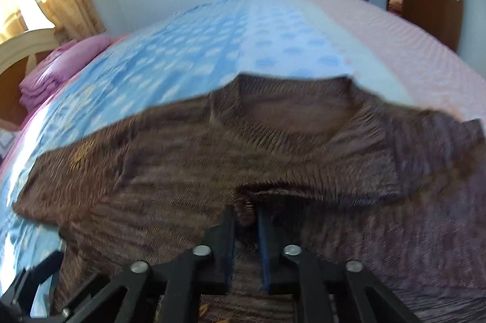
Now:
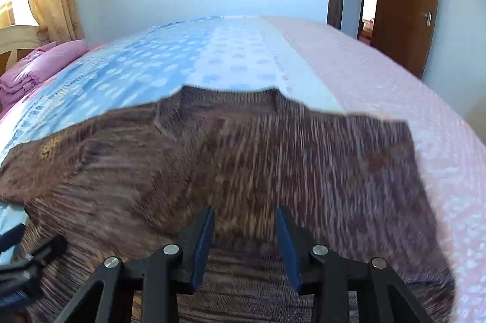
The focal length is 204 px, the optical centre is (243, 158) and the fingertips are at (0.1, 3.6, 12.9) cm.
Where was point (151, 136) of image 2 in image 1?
[210, 140]
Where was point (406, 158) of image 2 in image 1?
[482, 163]
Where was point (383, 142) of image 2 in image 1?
[459, 143]
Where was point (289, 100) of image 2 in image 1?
[363, 90]
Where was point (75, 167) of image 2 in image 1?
[115, 182]
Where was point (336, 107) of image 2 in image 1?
[408, 97]
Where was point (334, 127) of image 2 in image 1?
[411, 124]
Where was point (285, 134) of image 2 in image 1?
[363, 133]
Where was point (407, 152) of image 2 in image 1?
[483, 156]
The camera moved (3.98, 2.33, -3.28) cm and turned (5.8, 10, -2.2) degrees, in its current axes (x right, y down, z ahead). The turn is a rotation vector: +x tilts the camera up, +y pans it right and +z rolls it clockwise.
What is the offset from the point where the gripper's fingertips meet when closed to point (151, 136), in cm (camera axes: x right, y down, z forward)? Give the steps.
In image 1: (210, 140)
Lens distortion: too large to triangulate
Estimated depth ≈ 20.4 cm
Right of the camera ≈ -9.9 cm
Down from the camera ≈ -2.4 cm
From the fingertips = (right, down, depth) - fingertips = (-9.9, -2.4, 20.4) - (0.1, 3.6, 12.9) = (-10.0, -6.0, 7.5) cm
Between the fingers? no
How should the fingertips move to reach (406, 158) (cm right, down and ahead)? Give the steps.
In image 1: (482, 163)
Lens distortion: too large to triangulate
Estimated depth ≈ 15.6 cm
Right of the camera ≈ 16.3 cm
Down from the camera ≈ 0.0 cm
From the fingertips = (right, down, depth) - fingertips = (16.3, 0.0, 15.6) - (0.1, 3.6, 12.9) = (16.2, -3.6, 2.7) cm
Between the fingers? no
